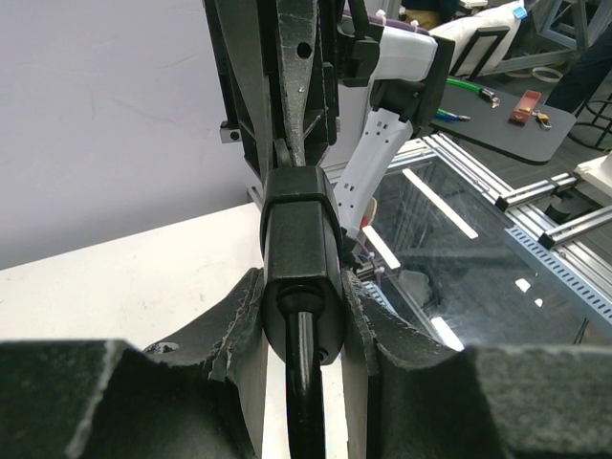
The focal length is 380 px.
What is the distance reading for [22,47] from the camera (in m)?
0.516

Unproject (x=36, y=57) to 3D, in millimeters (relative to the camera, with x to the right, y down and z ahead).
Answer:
(-385, -251, 530)

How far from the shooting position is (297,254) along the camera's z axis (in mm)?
107

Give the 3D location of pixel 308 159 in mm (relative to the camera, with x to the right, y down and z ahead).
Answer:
(1, -44, 224)

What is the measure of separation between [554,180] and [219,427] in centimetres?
103.4

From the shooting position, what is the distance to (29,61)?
20.85 inches

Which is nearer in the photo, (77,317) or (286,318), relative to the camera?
(286,318)

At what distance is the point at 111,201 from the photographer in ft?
2.391

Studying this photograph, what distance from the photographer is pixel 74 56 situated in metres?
0.547

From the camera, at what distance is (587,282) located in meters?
0.701

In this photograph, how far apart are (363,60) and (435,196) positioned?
1.978 feet

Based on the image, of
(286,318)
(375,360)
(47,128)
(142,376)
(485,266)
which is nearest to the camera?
(142,376)

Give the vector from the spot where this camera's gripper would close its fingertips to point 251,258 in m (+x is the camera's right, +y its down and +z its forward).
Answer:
(-0.104, 0.030, 0.567)

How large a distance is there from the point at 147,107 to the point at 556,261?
821 mm

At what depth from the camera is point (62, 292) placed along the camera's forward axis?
64.9cm

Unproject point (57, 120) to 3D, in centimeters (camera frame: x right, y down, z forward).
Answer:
(-39.8, -18.2, 59.4)

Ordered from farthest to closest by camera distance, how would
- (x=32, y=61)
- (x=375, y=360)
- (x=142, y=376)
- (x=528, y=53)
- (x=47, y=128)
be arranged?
(x=528, y=53) → (x=47, y=128) → (x=32, y=61) → (x=375, y=360) → (x=142, y=376)

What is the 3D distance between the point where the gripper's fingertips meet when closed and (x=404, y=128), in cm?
42.8

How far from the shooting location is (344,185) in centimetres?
56.7

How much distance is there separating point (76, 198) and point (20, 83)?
0.710 feet

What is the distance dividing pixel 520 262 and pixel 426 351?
0.784 meters

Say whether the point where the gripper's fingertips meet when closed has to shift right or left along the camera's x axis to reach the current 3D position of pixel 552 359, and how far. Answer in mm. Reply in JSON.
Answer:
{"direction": "right", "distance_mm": 22}

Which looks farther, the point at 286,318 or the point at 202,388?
the point at 286,318

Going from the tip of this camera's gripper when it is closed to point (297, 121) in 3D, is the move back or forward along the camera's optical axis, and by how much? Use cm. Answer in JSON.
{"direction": "forward", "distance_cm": 3.5}

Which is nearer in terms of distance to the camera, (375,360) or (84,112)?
(375,360)

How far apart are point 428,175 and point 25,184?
33.21 inches

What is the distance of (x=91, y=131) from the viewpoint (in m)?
0.626
